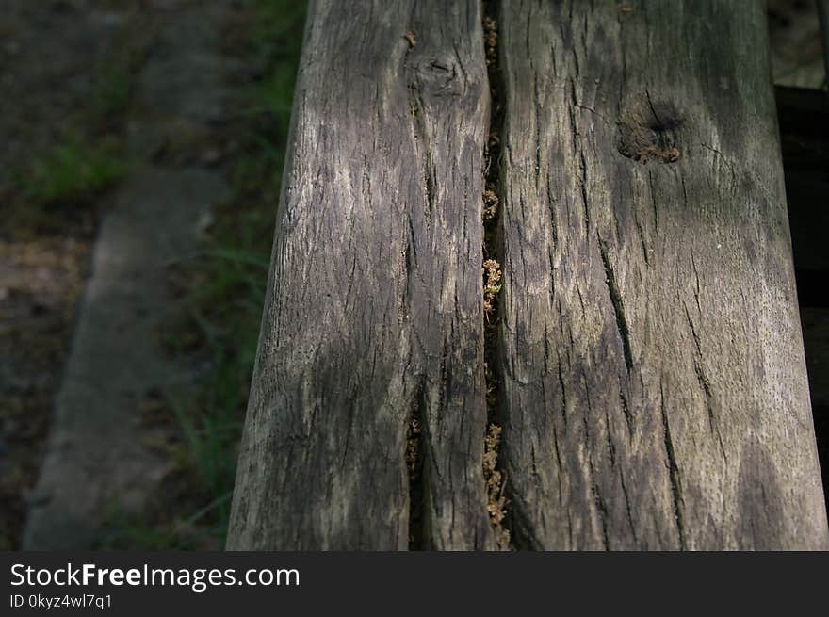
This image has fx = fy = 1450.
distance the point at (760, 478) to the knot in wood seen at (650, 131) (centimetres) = 22.0
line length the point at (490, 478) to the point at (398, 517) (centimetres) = 4.8
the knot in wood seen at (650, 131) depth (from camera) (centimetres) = 80.4
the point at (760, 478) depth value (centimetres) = 67.8
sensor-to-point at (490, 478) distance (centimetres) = 67.8
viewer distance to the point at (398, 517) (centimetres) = 66.4
